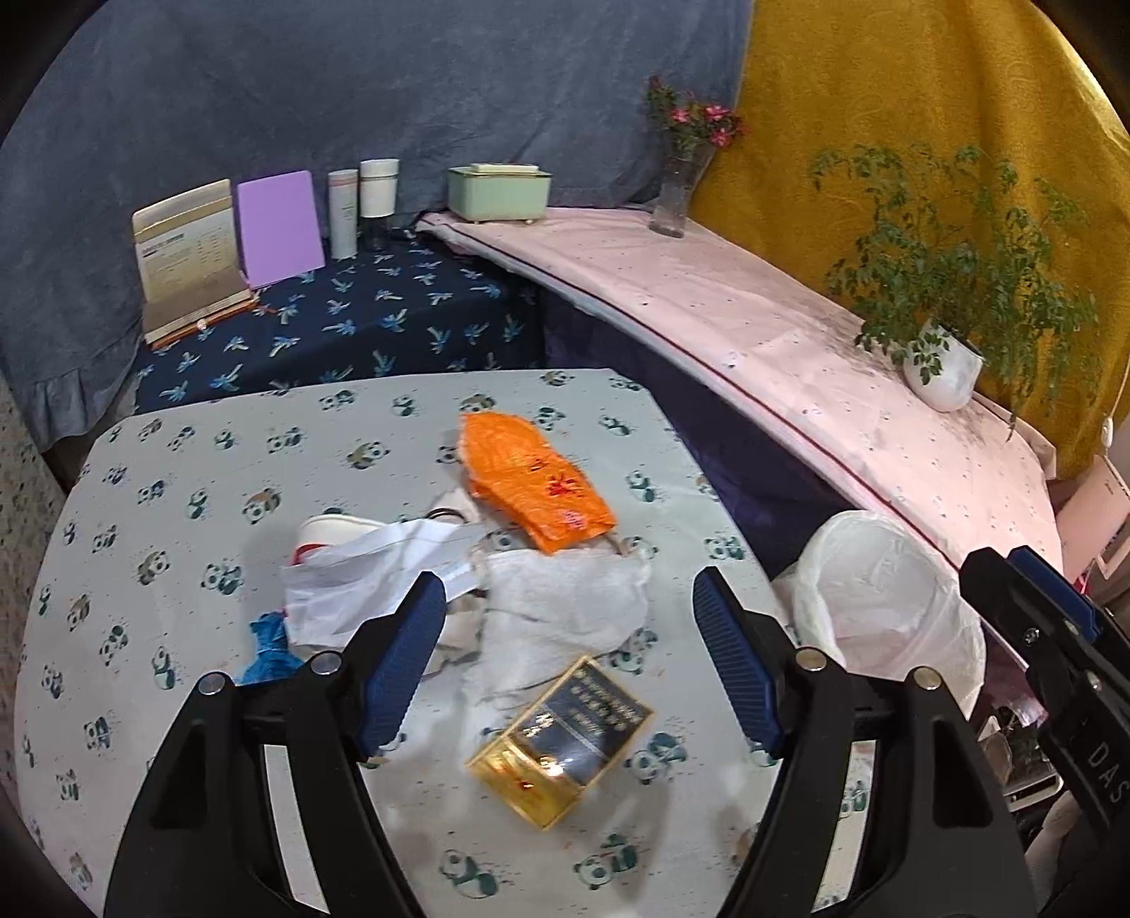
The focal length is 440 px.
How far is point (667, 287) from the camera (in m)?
0.657
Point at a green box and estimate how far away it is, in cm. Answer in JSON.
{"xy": [498, 190], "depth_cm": 72.3}
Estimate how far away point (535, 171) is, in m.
0.739
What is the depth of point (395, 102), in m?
0.597
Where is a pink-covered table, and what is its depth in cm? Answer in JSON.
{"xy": [777, 331], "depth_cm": 61.3}
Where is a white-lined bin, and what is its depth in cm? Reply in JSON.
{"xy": [883, 601], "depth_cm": 38.3}
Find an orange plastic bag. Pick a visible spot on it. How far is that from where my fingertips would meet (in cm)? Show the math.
Where the fingertips would meet: at (566, 572), depth ≈ 13.1 cm
Orange plastic bag: at (534, 479), depth ≈ 30.2 cm
Ahead = object depth - fingertip depth = 30.2 - 13.1 = 17.1 cm
Right of the fingertips ≈ -2.2 cm
Down from the fingertips ≈ -2.0 cm
Total distance = √(ahead² + right² + down²) = √(17.1² + (-2.2)² + (-2.0)²) = 17.4 cm
